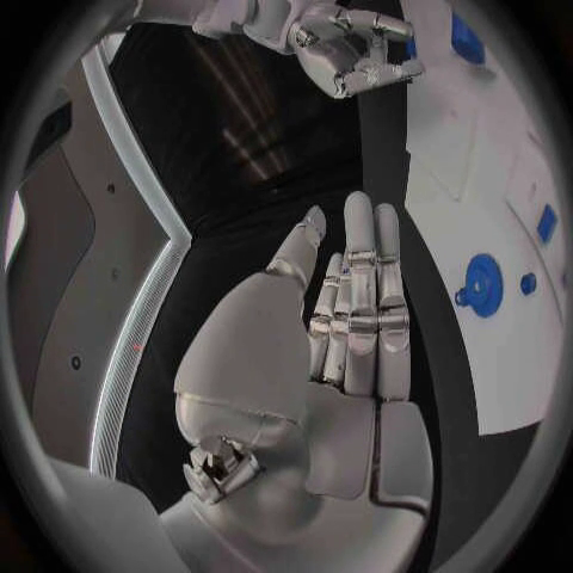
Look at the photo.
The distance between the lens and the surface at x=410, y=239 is 32 centimetres.
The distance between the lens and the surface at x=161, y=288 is 140 centimetres.
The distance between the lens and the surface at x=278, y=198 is 131 centimetres.
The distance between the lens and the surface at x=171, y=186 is 135 centimetres.
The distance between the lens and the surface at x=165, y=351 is 110 centimetres.
